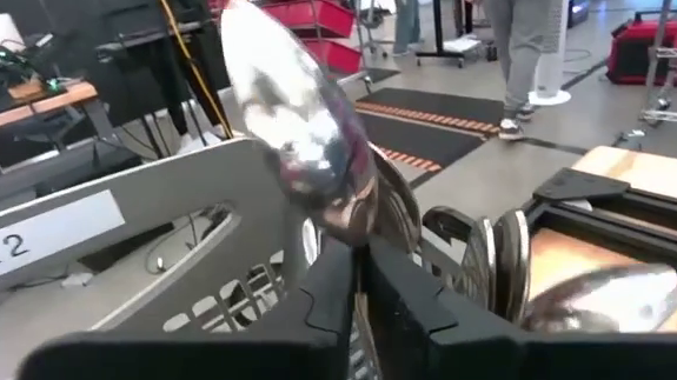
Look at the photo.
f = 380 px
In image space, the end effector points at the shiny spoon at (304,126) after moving up.
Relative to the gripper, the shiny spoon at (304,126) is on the left.
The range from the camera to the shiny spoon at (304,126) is 8cm.
